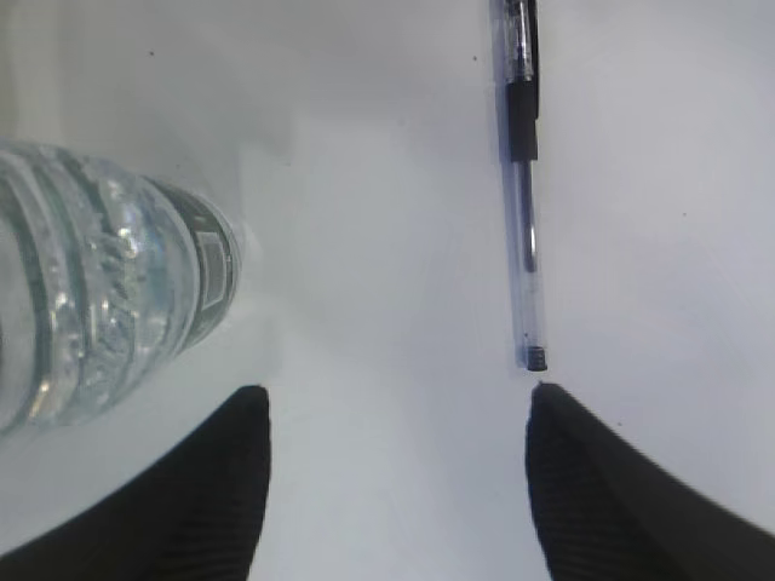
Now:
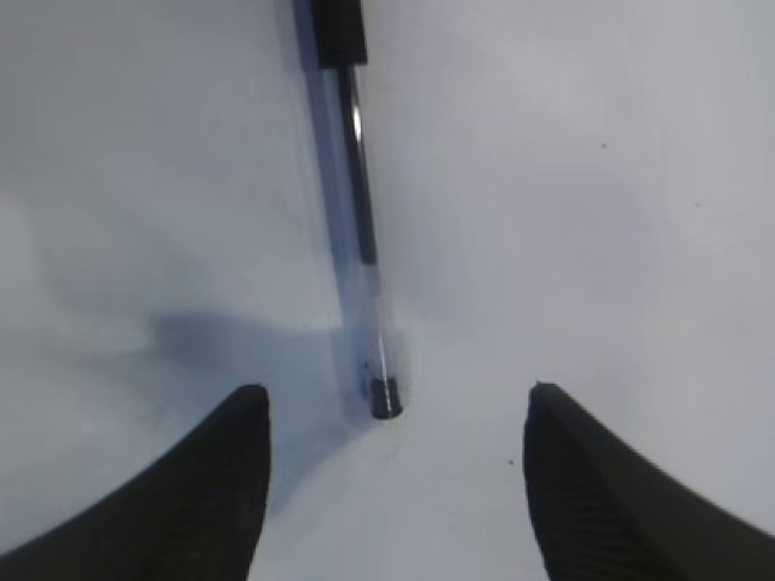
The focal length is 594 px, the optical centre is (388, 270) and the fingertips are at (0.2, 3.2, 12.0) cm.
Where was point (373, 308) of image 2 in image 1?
[532, 300]
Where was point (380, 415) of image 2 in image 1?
[531, 368]
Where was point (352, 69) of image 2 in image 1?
[529, 162]
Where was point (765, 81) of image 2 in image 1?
out of view
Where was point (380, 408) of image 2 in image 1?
[532, 364]
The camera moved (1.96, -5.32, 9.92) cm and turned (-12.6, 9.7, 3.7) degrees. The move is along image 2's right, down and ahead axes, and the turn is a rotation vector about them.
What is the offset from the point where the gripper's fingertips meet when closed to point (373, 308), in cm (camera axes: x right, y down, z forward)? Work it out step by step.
Same point in image 1: (532, 300)
Lens distortion: small
With the camera's turn undone = (532, 300) rotated by (12.6, -9.7, -3.7) degrees = (427, 163)
Disparity in y = 163 - 308 = -145 px
Pixels from centre = 163 - 270 = -107 px
Depth = (focal length * move down - pixels from centre * move ahead) / disparity = (594 * (-5.32) - (-107) * 9.92) / (-145) = (-3160.08 - (-1061.44)) / (-145) = -2098.64 / (-145) = 14.5 cm
Right of the camera = (x - centre x) * depth / focal length = (373 - 388) * 14.5 / 594 = -0.4 cm
Down from the camera = (y - centre y) * depth / focal length = (308 - 270) * 14.5 / 594 = 0.9 cm
From the fingertips = (right, down, depth) - fingertips = (-0.4, 0.9, 14.5) - (0.2, 3.2, 12.0) = (-0.6, -2.3, 2.5) cm
Between the fingers? no
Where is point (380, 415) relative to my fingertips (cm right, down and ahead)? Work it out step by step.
Same point in image 1: (531, 368)
Lens distortion: small
With the camera's turn undone = (531, 368) rotated by (12.6, -9.7, -3.7) degrees = (428, 230)
Disparity in y = 230 - 415 = -185 px
Pixels from centre = 230 - 270 = -40 px
Depth = (focal length * move down - pixels from centre * move ahead) / disparity = (594 * (-5.32) - (-40) * 9.92) / (-185) = (-3160.08 - (-396.8)) / (-185) = -2763.28 / (-185) = 14.9 cm
Right of the camera = (x - centre x) * depth / focal length = (380 - 388) * 14.9 / 594 = -0.2 cm
Down from the camera = (y - centre y) * depth / focal length = (415 - 270) * 14.9 / 594 = 3.6 cm
From the fingertips = (right, down, depth) - fingertips = (-0.2, 3.6, 14.9) - (0.2, 3.2, 12.0) = (-0.4, 0.4, 2.9) cm
Between the fingers? no
